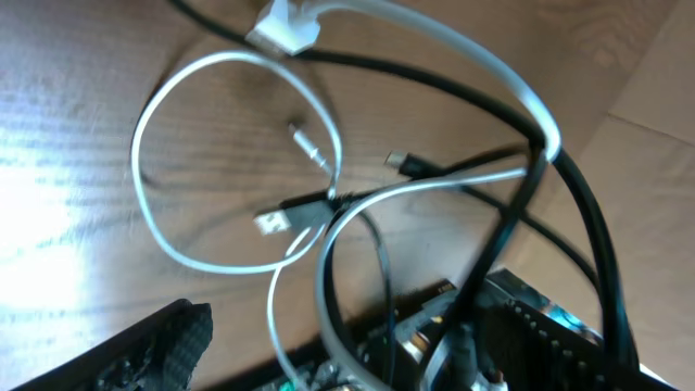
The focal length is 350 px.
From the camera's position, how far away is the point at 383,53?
0.239 metres

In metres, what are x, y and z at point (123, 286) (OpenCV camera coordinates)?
(-0.132, 0.053, 0.203)

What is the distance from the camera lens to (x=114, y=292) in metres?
0.202

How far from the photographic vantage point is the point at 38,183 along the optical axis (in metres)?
0.150

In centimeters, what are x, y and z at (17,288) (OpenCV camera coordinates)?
(-15.9, 4.4, 16.7)

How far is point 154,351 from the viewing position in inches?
3.02

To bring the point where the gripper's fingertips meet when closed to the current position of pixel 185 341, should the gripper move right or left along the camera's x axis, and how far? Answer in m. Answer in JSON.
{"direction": "left", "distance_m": 0.041}

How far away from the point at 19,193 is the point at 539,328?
198 millimetres

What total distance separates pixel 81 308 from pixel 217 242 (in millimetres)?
79

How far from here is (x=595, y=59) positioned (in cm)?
50.4

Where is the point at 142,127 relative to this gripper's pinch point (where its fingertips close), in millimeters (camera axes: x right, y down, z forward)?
(-97, -66, 70)

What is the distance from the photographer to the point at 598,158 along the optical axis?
2.333ft

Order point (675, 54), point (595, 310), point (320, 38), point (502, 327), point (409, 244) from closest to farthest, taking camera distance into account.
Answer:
point (502, 327)
point (320, 38)
point (409, 244)
point (675, 54)
point (595, 310)

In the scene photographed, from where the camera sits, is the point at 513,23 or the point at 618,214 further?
the point at 618,214

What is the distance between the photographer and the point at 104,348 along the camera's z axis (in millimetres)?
67

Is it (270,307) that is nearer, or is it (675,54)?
(270,307)

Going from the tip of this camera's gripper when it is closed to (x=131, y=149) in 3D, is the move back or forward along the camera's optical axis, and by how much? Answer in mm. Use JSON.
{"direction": "forward", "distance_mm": 72}

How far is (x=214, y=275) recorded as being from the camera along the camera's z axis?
24.6cm

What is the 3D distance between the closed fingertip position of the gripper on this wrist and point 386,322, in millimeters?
393

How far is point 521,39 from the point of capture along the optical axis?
0.346 metres

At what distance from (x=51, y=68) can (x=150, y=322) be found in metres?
0.118

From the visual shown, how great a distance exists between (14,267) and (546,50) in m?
0.483

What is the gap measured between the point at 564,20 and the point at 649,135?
16.98 inches

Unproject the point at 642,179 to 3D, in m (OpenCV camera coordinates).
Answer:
(0.556, -0.031, 0.665)

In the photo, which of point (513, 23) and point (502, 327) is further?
point (513, 23)

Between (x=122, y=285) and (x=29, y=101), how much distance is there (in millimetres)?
112

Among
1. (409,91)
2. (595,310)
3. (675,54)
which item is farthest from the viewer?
(595,310)
